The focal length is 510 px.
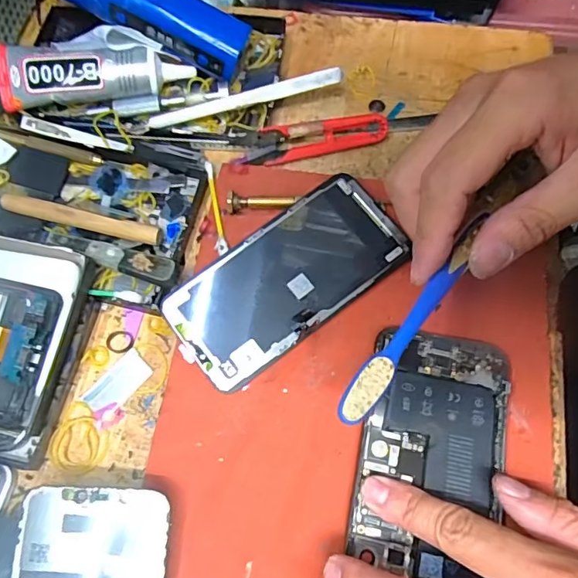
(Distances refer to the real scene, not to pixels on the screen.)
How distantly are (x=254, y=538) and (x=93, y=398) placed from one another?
115 millimetres

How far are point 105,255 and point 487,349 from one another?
0.720ft

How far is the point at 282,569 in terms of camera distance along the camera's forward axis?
0.241 meters

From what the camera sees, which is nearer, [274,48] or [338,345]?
[338,345]

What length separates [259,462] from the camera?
0.856 ft

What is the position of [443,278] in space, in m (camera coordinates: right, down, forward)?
(0.067, -0.004, 0.223)

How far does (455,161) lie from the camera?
0.667ft

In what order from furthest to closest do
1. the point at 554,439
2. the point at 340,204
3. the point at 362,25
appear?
the point at 362,25 > the point at 340,204 > the point at 554,439

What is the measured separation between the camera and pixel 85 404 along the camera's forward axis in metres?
0.277

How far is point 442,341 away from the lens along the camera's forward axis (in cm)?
27.9

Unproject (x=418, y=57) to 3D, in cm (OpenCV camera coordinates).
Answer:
(9.2, -16.5, 36.6)

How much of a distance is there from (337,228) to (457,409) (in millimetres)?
121

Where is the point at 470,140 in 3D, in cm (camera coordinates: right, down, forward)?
(7.1, -5.8, 20.2)

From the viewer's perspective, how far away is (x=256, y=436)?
10.48 inches

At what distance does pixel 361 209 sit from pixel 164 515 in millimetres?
198

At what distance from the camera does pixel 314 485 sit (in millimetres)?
256

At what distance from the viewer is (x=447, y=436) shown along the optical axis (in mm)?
258

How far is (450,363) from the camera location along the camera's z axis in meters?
0.275

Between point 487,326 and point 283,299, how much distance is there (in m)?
0.114

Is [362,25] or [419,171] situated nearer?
[419,171]

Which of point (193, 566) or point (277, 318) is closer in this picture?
point (193, 566)

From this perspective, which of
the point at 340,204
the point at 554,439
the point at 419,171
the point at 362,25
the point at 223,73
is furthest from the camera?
the point at 362,25

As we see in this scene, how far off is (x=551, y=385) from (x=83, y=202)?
29.7 cm
